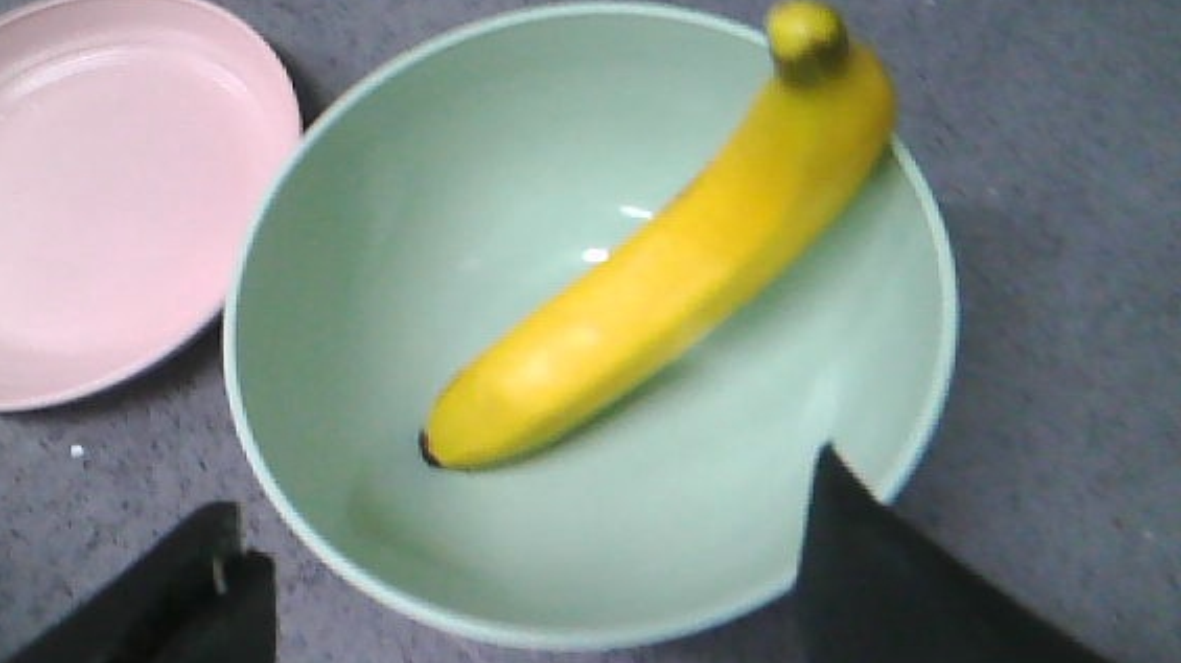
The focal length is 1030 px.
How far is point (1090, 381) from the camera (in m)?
0.345
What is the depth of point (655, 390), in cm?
35.5
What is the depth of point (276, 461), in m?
0.275
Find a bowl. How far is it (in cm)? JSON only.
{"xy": [498, 155], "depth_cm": 35.9}
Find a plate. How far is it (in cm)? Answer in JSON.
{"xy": [57, 185], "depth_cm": 44.2}
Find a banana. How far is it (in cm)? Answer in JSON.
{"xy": [814, 134], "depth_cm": 27.1}
